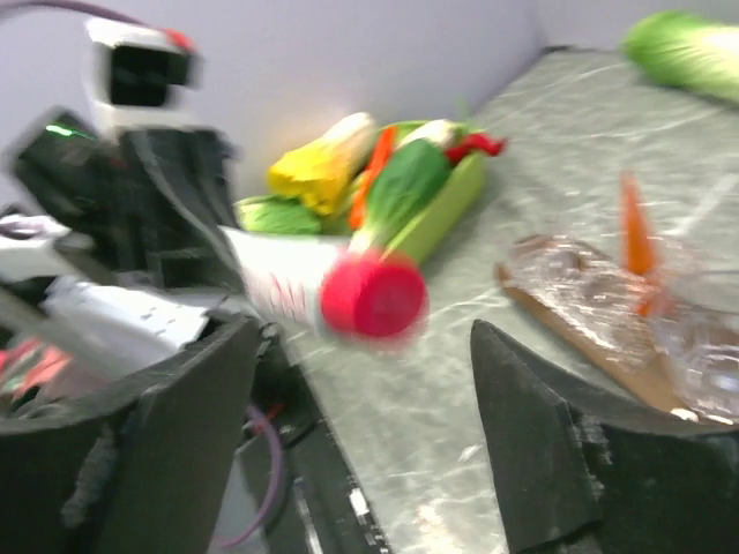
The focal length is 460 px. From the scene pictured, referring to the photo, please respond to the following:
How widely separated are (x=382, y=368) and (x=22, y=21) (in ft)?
2.050

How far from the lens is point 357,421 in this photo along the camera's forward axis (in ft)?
1.765

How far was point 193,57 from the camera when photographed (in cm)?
28.4

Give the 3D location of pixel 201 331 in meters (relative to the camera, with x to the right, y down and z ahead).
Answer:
(-0.206, 0.067, 0.527)

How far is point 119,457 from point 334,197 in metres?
0.668

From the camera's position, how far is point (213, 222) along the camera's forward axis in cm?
24.6

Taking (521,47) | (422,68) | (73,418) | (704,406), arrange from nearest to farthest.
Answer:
(73,418)
(704,406)
(422,68)
(521,47)

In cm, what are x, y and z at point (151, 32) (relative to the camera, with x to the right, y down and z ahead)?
(-13.3, -14.2, 26.4)

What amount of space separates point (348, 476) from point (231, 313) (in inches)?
9.08

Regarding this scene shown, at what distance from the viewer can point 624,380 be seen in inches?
15.36

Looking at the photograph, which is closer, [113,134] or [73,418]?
[73,418]

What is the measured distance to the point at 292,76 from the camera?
2.400 ft

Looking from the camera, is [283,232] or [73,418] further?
[283,232]

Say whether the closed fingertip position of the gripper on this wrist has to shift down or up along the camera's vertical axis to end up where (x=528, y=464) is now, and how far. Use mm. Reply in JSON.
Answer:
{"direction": "down", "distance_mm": 20}

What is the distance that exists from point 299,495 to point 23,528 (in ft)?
1.636

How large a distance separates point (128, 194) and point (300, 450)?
0.387 meters

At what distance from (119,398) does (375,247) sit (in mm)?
525

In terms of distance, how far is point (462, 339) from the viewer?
0.538 m

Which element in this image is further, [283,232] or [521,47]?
[521,47]

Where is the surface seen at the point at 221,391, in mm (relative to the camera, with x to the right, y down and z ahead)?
(-40, 30, 116)

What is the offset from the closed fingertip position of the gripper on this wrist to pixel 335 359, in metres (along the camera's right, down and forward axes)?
(-0.053, 0.098, 0.474)

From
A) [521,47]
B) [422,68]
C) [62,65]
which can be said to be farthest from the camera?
[521,47]

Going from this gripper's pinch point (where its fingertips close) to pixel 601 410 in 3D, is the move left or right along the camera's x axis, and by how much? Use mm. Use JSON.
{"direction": "right", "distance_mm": 42}

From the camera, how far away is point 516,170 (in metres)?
0.691

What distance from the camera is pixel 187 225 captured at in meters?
0.257

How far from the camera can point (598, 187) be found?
23.04 inches

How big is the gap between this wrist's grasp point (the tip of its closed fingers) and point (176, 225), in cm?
17.5
